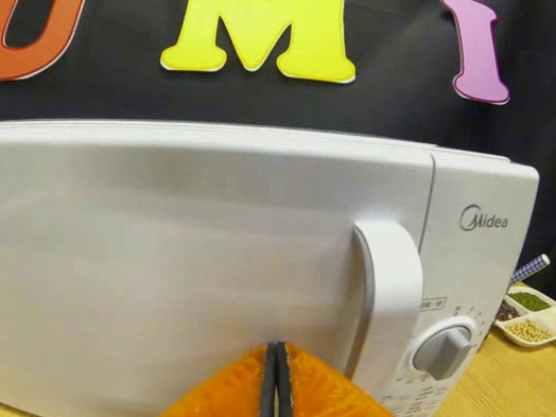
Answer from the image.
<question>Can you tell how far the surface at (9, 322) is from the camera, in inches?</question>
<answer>4.9 inches.</answer>
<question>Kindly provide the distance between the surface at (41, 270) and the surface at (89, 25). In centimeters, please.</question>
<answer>55.4 centimeters.</answer>
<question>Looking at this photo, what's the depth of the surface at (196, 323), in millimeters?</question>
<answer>134 millimeters.</answer>
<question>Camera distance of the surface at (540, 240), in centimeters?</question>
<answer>68.4 centimeters.</answer>
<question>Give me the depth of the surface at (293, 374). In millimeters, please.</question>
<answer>115 millimeters.</answer>
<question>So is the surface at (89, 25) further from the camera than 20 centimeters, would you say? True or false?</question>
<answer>True.</answer>
